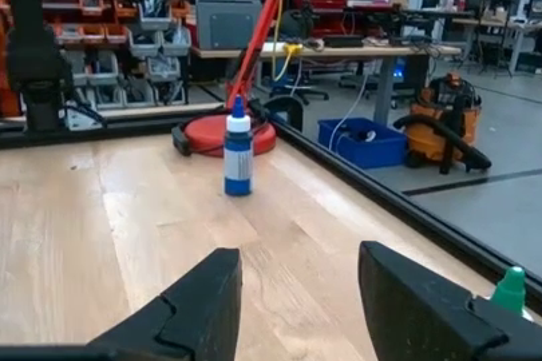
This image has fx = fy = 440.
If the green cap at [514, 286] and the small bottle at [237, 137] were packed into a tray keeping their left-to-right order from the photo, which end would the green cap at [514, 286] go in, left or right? right
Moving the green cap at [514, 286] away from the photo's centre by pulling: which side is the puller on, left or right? right
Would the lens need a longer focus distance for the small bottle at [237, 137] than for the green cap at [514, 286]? yes
